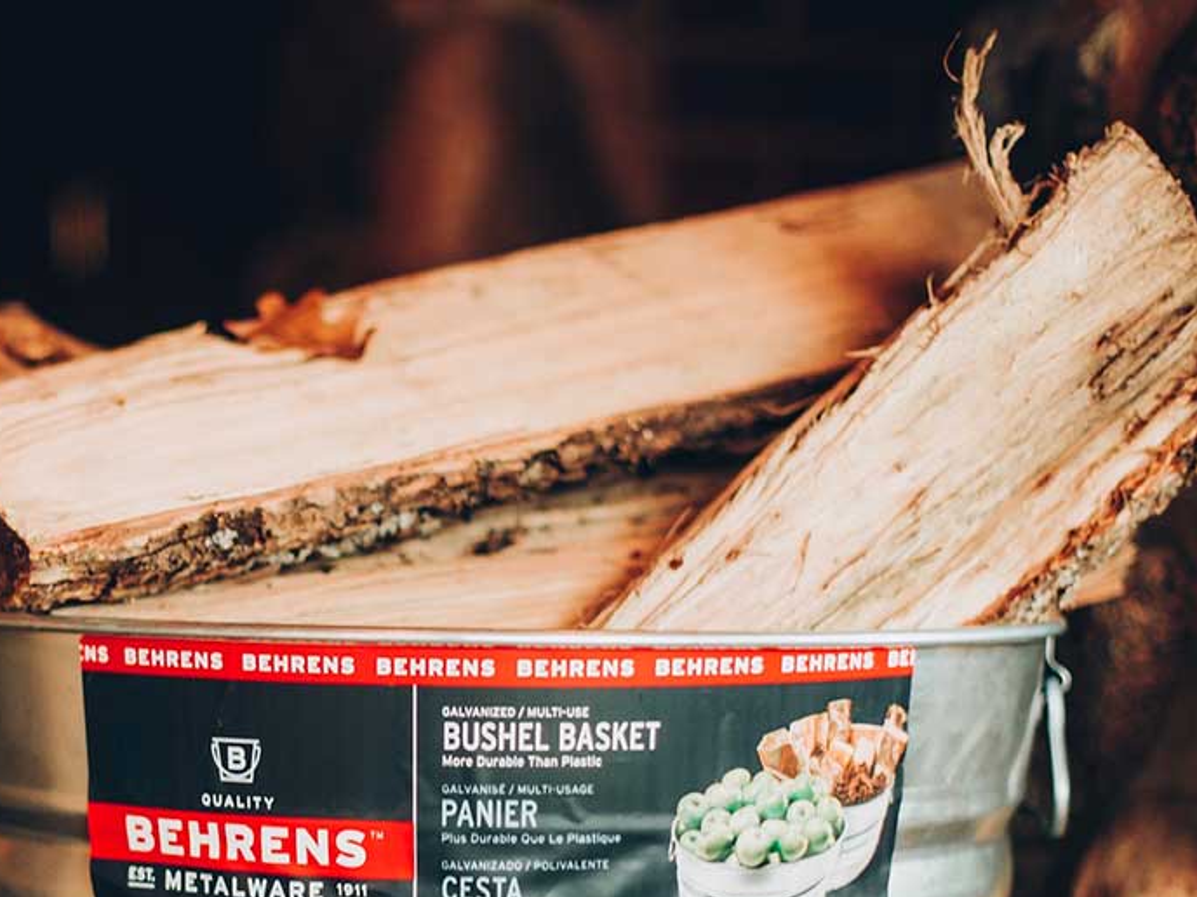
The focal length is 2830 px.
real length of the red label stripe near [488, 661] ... 11.2 inches
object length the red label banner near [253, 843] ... 4.5 inches
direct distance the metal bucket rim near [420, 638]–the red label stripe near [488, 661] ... 1.0 inches
